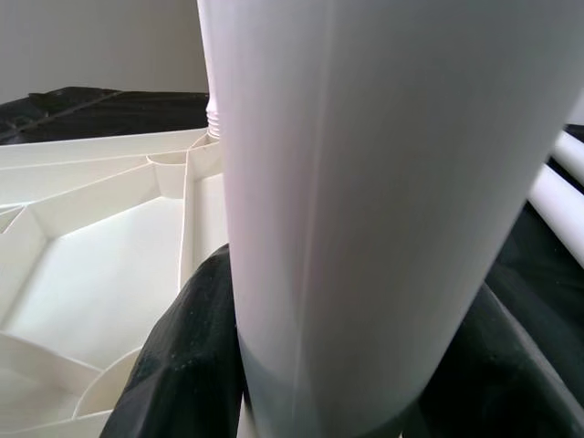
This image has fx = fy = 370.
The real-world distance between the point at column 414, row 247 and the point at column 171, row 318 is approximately four centimetres.
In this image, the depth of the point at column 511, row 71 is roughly four centimetres.
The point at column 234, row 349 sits six centimetres from the camera.
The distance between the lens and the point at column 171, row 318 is six centimetres.
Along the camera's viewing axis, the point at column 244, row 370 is six centimetres out.
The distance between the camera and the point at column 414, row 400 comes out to six centimetres.
